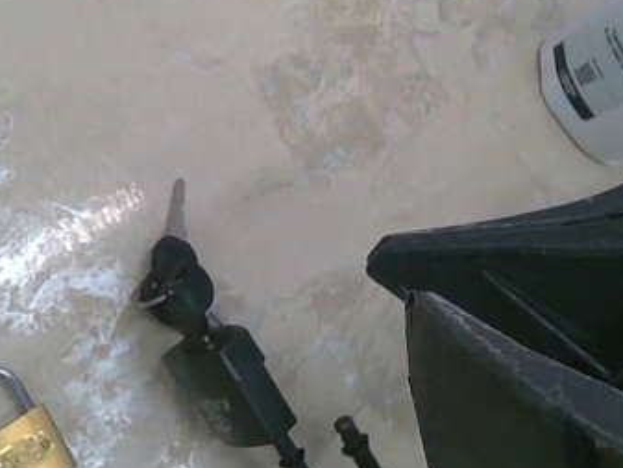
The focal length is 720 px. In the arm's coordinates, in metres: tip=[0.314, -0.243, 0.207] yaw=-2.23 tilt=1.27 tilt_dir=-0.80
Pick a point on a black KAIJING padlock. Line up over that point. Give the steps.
Black KAIJING padlock: pixel (217, 361)
Going straight down, the gripper lands at: (27, 400)
Gap right in the image ~ 0.072 m
Gap up in the image ~ 0.017 m
Image right, in the arm's axes = (cos(yaw), sin(yaw)) = (cos(-2.23), sin(-2.23)) = (-0.612, -0.790)
Image up, in the arm's axes = (-sin(yaw), cos(yaw)) = (0.790, -0.612)
Move = gap right * image right + gap up * image up = 0.072 * (-0.612, -0.790) + 0.017 * (0.790, -0.612) = (-0.031, -0.067) m
Goal = tip + move = (0.314, -0.243) + (-0.031, -0.067) = (0.283, -0.310) m
Distance to move = sqrt((-0.031)**2 + (-0.067)**2) = 0.074 m
Lined up to begin with (within 0.02 m)? 0.074 >= 0.02, so no
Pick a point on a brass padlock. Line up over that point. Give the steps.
Brass padlock: pixel (24, 457)
Going straight down, the gripper lands at: (27, 400)
Gap right in the image ~ 0.001 m
Gap up in the image ~ -0.023 m
Image right, in the arm's axes = (cos(yaw), sin(yaw)) = (cos(-2.23), sin(-2.23)) = (-0.612, -0.790)
Image up, in the arm's axes = (-sin(yaw), cos(yaw)) = (0.790, -0.612)
Move = gap right * image right + gap up * image up = 0.001 * (-0.612, -0.790) + (-0.023) * (0.790, -0.612) = (-0.019, 0.013) m
Goal = tip + move = (0.314, -0.243) + (-0.019, 0.013) = (0.295, -0.230) m
Distance to move = sqrt((-0.019)**2 + 0.013**2) = 0.023 m
Lined up to begin with (within 0.02 m)? 0.023 >= 0.02, so no
